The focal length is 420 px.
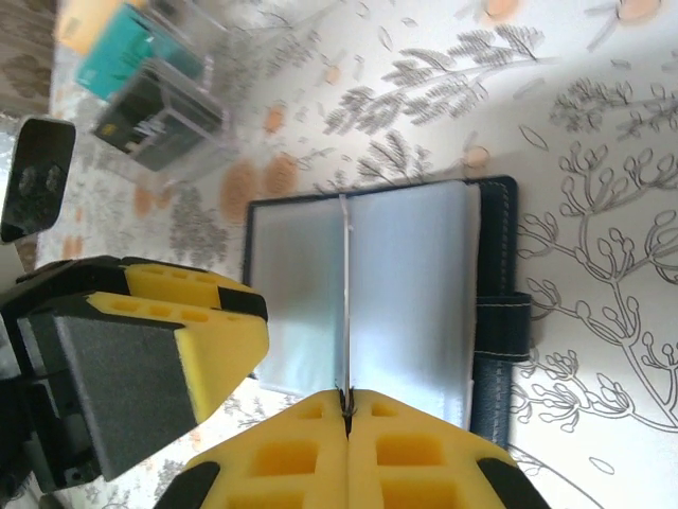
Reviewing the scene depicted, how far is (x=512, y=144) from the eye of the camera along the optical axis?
6.02 inches

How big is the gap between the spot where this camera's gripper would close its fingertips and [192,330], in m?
0.065

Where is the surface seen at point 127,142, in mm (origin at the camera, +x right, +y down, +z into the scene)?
(-156, -81, 298)

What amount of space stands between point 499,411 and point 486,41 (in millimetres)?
141

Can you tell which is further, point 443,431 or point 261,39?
point 261,39

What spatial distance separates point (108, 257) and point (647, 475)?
216 millimetres

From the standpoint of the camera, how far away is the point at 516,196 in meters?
0.145

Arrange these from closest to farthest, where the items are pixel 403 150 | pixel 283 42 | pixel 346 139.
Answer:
1. pixel 403 150
2. pixel 346 139
3. pixel 283 42

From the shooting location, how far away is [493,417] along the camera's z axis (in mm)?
146

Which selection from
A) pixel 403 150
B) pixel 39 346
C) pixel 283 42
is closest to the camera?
pixel 39 346

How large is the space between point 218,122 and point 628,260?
0.783 ft

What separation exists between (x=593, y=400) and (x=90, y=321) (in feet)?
0.519

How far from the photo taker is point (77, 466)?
0.140 metres

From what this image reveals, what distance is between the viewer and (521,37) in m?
0.153

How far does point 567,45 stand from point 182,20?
0.758 ft

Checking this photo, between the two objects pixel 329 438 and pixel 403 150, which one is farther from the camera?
pixel 403 150

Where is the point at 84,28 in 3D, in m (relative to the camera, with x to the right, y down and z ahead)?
(-0.179, -0.157, 0.284)

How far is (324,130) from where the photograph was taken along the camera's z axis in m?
0.219

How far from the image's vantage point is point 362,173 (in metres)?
0.200

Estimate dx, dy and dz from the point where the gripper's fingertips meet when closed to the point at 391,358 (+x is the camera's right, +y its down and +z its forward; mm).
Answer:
(19, 7, 77)

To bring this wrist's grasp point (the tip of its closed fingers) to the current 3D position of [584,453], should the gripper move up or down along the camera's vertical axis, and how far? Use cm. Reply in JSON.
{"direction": "down", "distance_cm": 2.8}

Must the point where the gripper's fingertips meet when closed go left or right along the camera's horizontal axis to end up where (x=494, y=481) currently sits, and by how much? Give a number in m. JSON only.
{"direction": "right", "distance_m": 0.020}

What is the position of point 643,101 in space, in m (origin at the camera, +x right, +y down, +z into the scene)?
(0.094, -0.047, 0.127)

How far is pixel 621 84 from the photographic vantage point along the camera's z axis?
0.131 m

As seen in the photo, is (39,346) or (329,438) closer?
(329,438)

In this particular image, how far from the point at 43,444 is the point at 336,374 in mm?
109

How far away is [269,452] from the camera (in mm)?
70
